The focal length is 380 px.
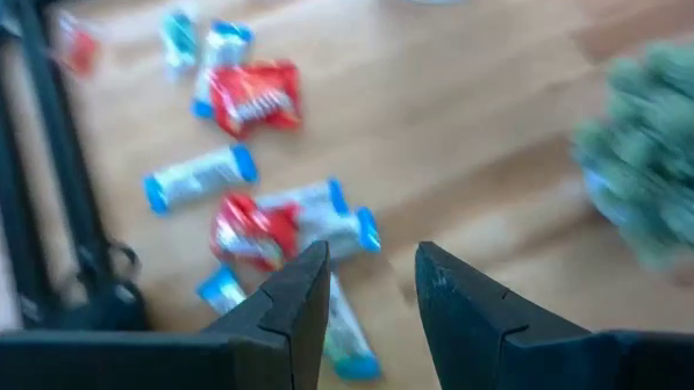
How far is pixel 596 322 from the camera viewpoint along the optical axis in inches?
12.19

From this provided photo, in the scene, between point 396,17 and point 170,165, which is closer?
point 170,165

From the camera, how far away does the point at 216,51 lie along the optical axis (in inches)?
13.98

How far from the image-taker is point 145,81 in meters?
0.359

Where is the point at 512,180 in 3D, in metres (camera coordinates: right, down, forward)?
(0.146, -0.013, 0.335)

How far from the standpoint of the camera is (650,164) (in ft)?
0.752

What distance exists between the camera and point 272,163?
0.341 m

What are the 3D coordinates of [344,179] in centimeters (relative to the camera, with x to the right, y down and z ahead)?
(-0.2, -1.4, 33.7)

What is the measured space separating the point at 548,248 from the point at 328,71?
0.832 ft

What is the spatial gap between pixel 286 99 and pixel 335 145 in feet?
0.202

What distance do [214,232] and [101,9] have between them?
0.876 feet

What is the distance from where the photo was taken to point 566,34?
0.364 meters

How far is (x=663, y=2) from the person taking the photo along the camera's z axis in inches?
14.53

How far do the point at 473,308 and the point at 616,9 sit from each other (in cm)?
43.4

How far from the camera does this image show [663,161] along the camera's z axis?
0.737 ft

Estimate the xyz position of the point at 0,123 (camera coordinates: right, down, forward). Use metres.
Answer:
(-0.315, -0.065, 0.335)

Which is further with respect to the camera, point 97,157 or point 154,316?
point 97,157

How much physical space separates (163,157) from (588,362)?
363mm

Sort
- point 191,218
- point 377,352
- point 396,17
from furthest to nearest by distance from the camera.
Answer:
1. point 396,17
2. point 191,218
3. point 377,352

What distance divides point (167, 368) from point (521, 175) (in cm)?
34.8

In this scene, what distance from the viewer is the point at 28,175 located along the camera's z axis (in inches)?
13.35

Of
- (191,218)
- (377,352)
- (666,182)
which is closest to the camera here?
(666,182)
